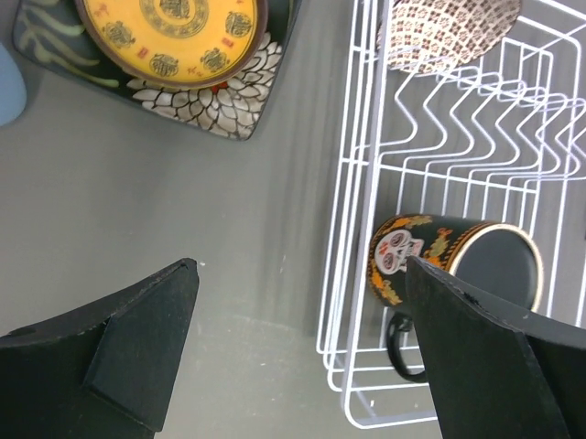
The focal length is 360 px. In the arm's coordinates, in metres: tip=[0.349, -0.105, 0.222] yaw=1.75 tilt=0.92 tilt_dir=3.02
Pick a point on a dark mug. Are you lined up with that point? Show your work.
Dark mug: at (489, 255)
Going straight down, the gripper lands at: (224, 239)
Error right in the image ≈ 0.177 m
Error up in the image ≈ -0.009 m
Image right, in the arm's axes = (cos(yaw), sin(yaw)) = (cos(1.75), sin(1.75)) = (-0.178, 0.984)
Image up, in the arm's axes = (-sin(yaw), cos(yaw)) = (-0.984, -0.178)
Move = error right · image right + error up · image up = 0.177 · (-0.178, 0.984) + (-0.009) · (-0.984, -0.178) = (-0.023, 0.176) m
Target = tip + move = (0.349, -0.105) + (-0.023, 0.176) = (0.326, 0.071) m
Length of the move = √((-0.023)² + 0.176²) = 0.177 m
Lined up (within 0.02 m)? 0.177 ≥ 0.02, so no
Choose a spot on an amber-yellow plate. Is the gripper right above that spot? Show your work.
Amber-yellow plate: at (174, 43)
Going straight down, the gripper lands at: (224, 239)
Error right in the image ≈ -0.047 m
Error up in the image ≈ 0.169 m
Image right, in the arm's axes = (cos(yaw), sin(yaw)) = (cos(1.75), sin(1.75)) = (-0.178, 0.984)
Image up, in the arm's axes = (-sin(yaw), cos(yaw)) = (-0.984, -0.178)
Move = error right · image right + error up · image up = -0.047 · (-0.178, 0.984) + 0.169 · (-0.984, -0.178) = (-0.158, -0.076) m
Target = tip + move = (0.349, -0.105) + (-0.158, -0.076) = (0.191, -0.181) m
Length of the move = √((-0.158)² + (-0.076)²) = 0.175 m
Lined up (within 0.02 m)? 0.175 ≥ 0.02, so no
